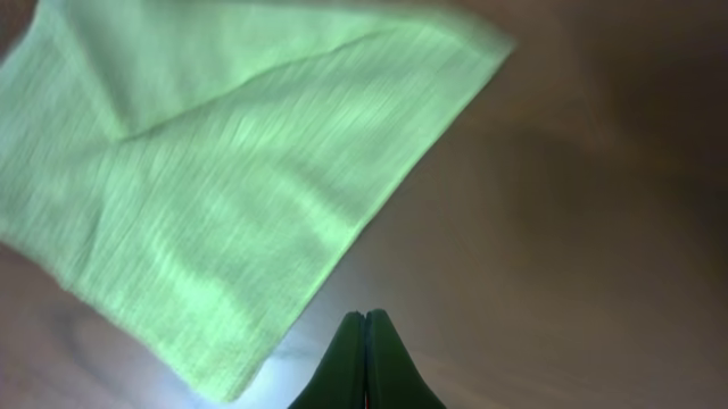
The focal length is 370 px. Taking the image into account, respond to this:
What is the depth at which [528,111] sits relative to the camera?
0.229 m

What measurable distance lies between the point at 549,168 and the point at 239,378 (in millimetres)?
239

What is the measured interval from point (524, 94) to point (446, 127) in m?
0.053

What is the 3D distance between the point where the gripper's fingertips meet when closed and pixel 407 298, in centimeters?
14.2

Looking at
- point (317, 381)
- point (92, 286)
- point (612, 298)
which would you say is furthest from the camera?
point (92, 286)

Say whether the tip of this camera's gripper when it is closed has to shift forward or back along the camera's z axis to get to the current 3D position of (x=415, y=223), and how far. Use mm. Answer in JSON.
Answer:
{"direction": "forward", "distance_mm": 138}

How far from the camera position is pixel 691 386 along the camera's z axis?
0.686ft

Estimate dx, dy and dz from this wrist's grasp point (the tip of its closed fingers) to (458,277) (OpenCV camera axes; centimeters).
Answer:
(6.1, 1.2, 13.3)

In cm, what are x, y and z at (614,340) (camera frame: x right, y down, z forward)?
(15.0, 8.1, 21.5)

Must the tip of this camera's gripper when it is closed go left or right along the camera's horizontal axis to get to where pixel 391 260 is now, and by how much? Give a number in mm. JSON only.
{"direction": "right", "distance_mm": 20}

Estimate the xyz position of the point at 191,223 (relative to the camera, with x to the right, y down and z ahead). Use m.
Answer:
(-0.115, 0.014, 0.251)

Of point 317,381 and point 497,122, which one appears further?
point 497,122

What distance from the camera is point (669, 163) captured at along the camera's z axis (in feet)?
0.714

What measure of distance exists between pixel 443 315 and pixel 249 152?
164 mm

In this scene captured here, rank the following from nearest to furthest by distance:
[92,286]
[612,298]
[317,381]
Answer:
[317,381], [612,298], [92,286]

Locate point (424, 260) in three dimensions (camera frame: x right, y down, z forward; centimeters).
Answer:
(4.0, 3.6, 23.1)

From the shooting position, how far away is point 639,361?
21.3cm

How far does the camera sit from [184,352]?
0.246 meters

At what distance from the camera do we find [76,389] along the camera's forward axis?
25.5 centimetres

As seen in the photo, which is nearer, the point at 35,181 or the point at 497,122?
the point at 497,122

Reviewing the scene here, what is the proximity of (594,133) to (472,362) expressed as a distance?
15.9 cm

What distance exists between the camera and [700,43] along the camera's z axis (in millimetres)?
220

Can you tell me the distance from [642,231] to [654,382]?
87 millimetres

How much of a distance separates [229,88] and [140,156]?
0.263ft

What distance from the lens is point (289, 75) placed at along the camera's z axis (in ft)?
0.818

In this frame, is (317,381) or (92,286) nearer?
(317,381)

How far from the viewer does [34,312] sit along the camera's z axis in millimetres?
263
